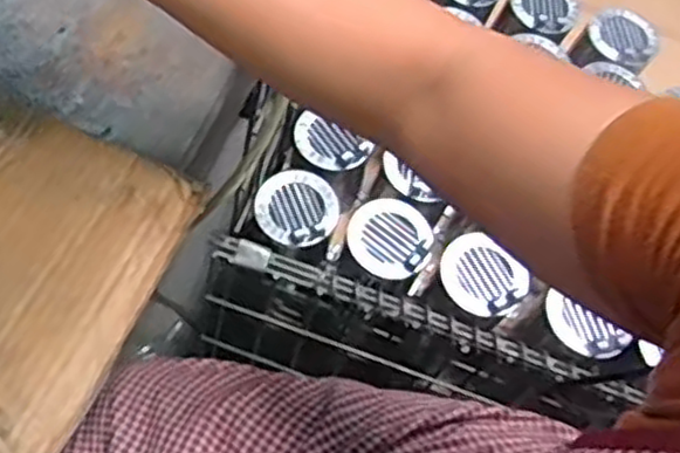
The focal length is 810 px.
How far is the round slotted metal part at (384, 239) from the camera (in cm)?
84.5
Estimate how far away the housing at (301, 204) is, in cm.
86.5
